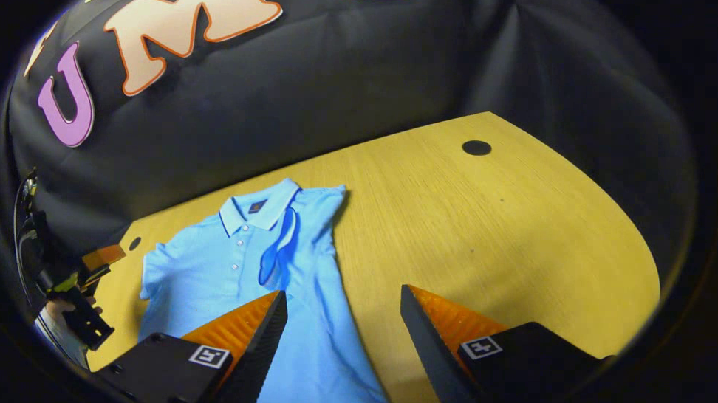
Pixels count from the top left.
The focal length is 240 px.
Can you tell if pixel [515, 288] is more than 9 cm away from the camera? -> Yes.
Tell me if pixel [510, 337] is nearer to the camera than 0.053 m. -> No.
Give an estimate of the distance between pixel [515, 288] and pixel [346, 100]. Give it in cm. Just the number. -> 42.7
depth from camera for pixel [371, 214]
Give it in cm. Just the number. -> 31.3
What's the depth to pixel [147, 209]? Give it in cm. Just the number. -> 45.0
